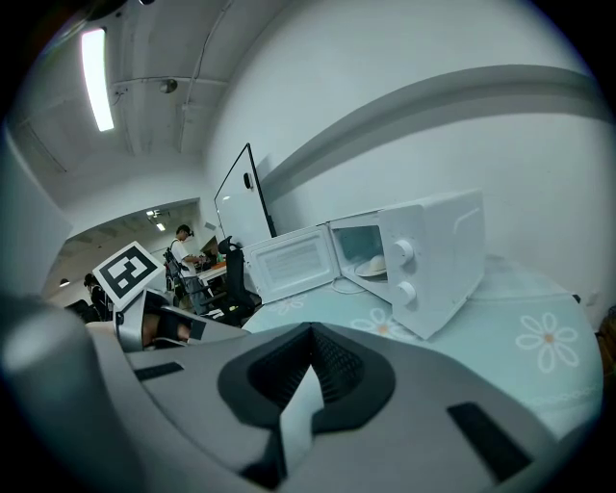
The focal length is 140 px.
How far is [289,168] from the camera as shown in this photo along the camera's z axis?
1.078 m

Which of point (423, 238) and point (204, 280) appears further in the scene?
point (204, 280)

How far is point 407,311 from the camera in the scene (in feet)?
0.792

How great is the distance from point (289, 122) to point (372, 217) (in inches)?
36.91

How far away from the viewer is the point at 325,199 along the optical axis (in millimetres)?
982

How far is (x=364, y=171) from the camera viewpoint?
75.0cm

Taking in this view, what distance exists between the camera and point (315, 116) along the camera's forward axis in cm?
66.3

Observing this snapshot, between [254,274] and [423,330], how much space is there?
56.3 centimetres

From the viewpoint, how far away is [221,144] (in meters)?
1.530

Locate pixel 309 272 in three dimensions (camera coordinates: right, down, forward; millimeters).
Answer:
(-1, 106, 611)

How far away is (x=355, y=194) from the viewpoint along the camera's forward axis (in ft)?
2.721

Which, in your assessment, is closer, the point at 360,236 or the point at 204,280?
the point at 360,236

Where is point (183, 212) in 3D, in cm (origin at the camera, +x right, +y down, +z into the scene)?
(-379.5, -107.7, 350.6)

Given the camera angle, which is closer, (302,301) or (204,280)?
(302,301)

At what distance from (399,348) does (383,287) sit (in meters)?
0.364

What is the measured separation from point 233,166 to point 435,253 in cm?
149.1

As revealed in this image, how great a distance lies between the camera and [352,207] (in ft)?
2.846
